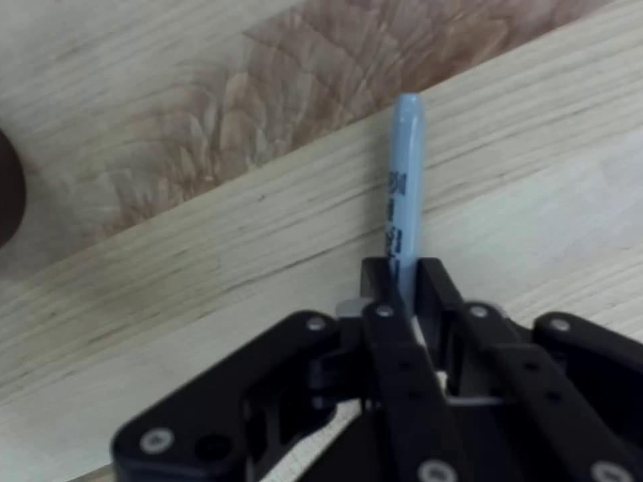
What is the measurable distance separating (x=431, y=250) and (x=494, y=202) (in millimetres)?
29

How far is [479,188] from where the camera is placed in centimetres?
17.9

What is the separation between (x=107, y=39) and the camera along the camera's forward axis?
162 mm

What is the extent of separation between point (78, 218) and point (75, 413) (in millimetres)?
82

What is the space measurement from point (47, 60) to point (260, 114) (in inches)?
2.86

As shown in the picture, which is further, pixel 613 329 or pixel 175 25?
pixel 613 329

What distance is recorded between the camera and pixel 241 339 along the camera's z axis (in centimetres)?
19.2

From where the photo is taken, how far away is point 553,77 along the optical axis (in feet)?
0.55

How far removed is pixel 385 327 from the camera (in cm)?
11.9

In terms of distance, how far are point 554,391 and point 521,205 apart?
0.337ft

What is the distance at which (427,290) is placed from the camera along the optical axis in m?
0.15

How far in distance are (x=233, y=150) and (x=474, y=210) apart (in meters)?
0.09

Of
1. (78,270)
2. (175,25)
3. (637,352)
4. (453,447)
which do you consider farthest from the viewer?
(78,270)

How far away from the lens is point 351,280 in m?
0.19

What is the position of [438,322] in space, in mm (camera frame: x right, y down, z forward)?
(33, 23, 140)

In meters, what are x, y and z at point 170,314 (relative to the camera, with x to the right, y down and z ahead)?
(-0.058, 0.029, 0.188)

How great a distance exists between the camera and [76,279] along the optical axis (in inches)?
7.23

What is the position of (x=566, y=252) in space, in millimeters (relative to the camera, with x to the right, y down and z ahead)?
(92, 4, 186)

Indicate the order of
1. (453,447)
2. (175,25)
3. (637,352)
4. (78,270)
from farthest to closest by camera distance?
(78,270) > (175,25) > (637,352) > (453,447)

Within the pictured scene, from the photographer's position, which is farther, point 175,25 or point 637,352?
point 175,25

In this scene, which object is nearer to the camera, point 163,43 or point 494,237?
point 163,43

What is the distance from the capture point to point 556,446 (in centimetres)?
7.6

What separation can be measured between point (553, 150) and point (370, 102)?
0.221 ft
